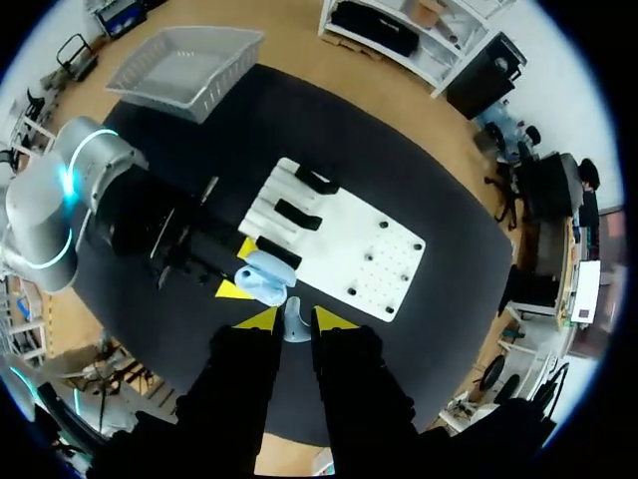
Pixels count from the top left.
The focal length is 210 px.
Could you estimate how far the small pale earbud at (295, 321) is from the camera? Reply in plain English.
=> The distance from the camera to the small pale earbud at (295, 321) is 101 millimetres.
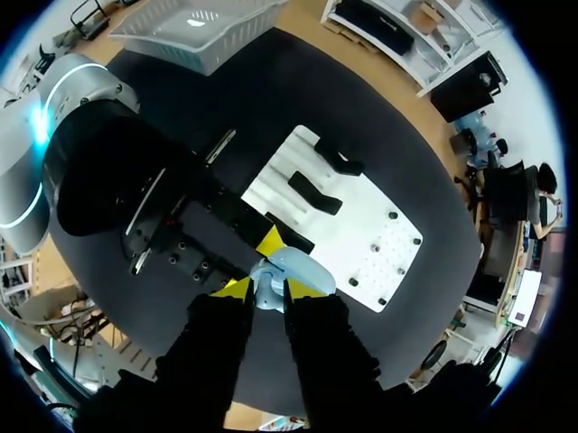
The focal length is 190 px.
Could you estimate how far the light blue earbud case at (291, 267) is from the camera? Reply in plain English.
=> The distance from the camera to the light blue earbud case at (291, 267) is 111 millimetres.
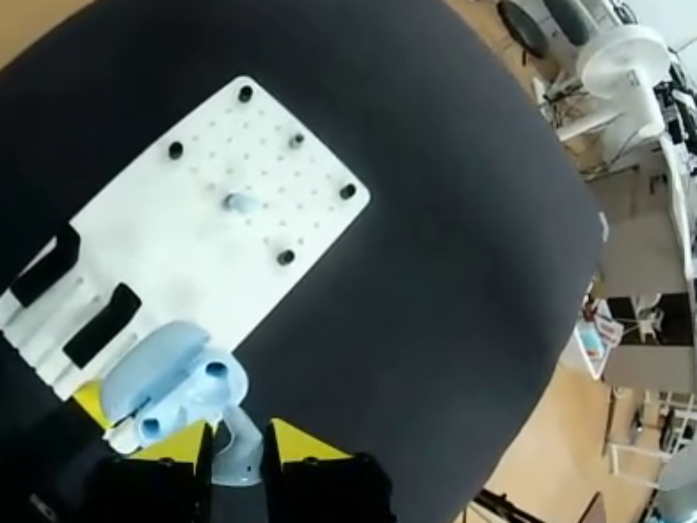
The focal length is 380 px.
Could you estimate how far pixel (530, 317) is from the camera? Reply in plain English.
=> The distance from the camera to pixel (530, 317) is 422 millimetres.
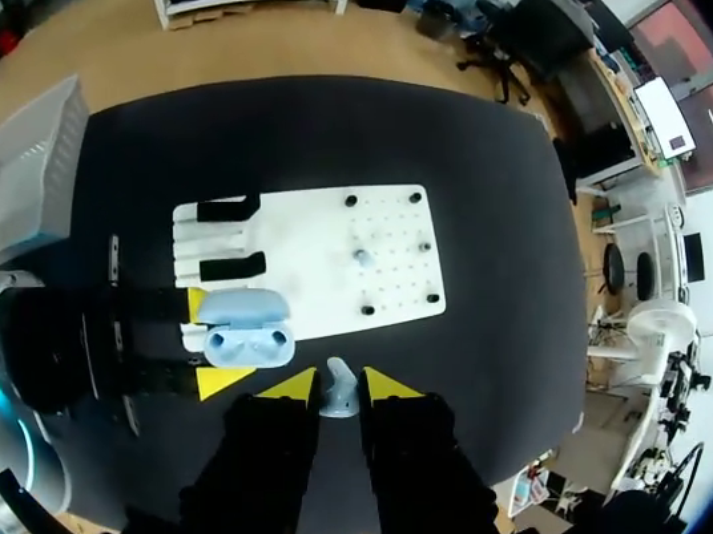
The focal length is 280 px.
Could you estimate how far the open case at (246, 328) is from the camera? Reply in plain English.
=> The distance from the camera to the open case at (246, 328) is 136 millimetres.
